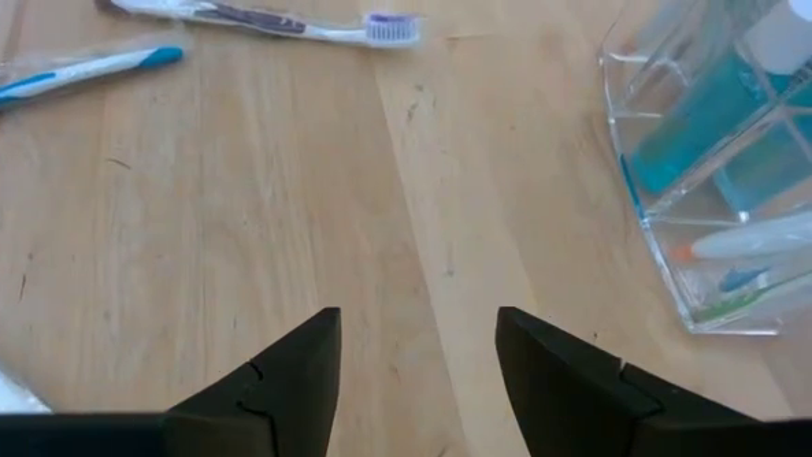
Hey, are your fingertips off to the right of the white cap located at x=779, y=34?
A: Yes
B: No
B
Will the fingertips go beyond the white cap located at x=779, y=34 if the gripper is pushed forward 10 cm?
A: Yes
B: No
A
